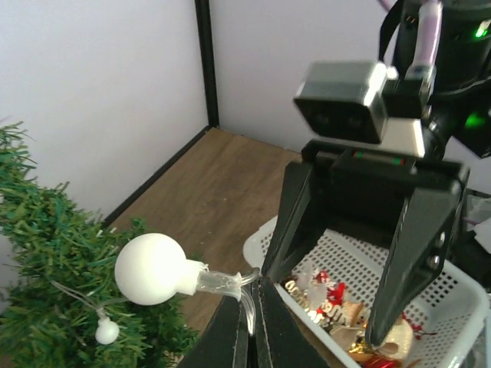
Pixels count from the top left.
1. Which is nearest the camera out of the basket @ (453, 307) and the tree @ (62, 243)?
The tree.
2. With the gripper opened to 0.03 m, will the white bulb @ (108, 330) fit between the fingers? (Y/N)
Y.
